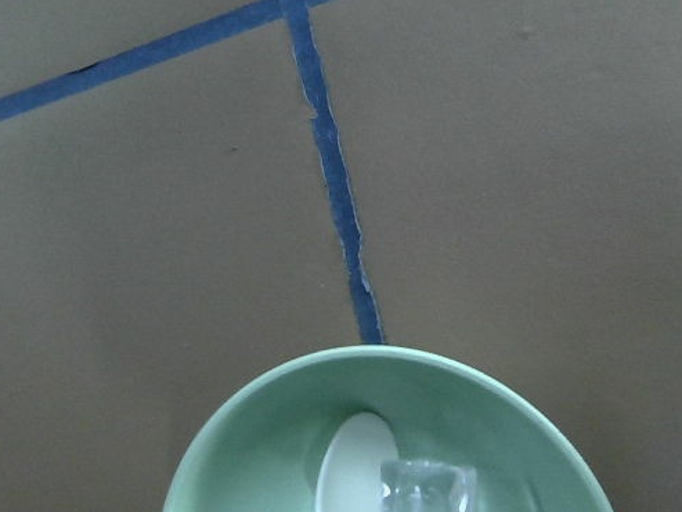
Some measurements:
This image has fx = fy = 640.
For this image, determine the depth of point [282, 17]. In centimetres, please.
25.2 centimetres
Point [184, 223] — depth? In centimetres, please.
26.1 centimetres
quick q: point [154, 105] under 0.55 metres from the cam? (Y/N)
Y
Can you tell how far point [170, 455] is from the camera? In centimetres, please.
26.0 centimetres
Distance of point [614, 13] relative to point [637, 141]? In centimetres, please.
4.6 centimetres
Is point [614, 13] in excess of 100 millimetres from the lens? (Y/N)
Y
